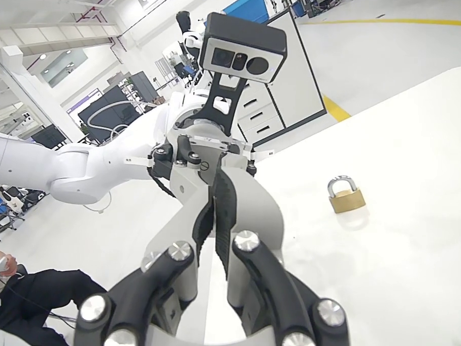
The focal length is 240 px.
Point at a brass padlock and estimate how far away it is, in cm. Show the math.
Pixel: (346, 200)
Edges: (329, 200), (357, 188)
Span in pixels = √((357 - 329)² + (200 - 188)²) = 30 px
Physical span ≈ 4.3 cm
Distance from the camera = focal length × physical span / span in pixels = 240 × 4.3 / 30 = 34.4 cm
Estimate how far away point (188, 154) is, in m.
0.23
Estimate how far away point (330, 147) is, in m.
0.52
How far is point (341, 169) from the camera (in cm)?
44.5
